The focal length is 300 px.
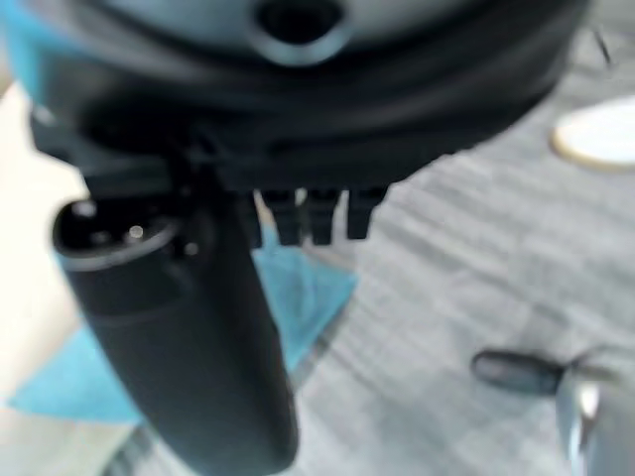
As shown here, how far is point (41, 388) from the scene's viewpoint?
433 millimetres

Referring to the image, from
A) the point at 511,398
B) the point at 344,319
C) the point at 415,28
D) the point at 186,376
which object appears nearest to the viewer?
the point at 415,28

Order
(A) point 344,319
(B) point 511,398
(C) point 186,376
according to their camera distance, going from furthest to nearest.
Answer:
1. (A) point 344,319
2. (B) point 511,398
3. (C) point 186,376

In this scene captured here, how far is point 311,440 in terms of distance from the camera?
25.45 inches

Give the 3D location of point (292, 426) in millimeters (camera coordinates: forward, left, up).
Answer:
(97, 8, -58)

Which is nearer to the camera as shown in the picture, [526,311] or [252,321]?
[252,321]

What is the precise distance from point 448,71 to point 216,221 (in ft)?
0.174

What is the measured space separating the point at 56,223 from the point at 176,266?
26mm

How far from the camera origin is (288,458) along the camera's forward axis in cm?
10.4

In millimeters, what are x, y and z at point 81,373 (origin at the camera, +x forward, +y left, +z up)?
(421, 331, -177)

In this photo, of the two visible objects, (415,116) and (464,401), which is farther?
(464,401)

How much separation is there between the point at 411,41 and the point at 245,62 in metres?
0.026

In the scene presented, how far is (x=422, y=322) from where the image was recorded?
62.2 cm

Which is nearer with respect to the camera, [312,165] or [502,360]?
[312,165]

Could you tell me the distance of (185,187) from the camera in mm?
61

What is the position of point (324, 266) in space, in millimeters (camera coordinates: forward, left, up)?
(736, -20, -45)

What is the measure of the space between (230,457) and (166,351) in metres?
0.046

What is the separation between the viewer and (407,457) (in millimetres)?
567

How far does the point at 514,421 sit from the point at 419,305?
0.817 ft

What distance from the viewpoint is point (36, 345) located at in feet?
1.410

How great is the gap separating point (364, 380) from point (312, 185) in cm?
64.3

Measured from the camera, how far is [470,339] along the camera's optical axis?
58.4 cm

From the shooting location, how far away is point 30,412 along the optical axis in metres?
0.444
